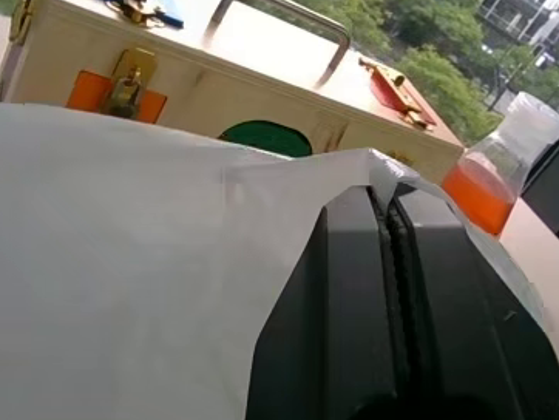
How much distance separates the camera from the point at column 406, row 291? (Unit: mm) -> 72 millimetres.
How much distance separates the camera from the point at column 392, row 150? (Unit: mm) -> 457 millimetres.
How much distance separates the camera from the point at column 77, row 34? (Unit: mm) -> 324 millimetres.
How much distance separates the camera from the point at column 531, row 346? (Unit: mm) -> 65 millimetres.
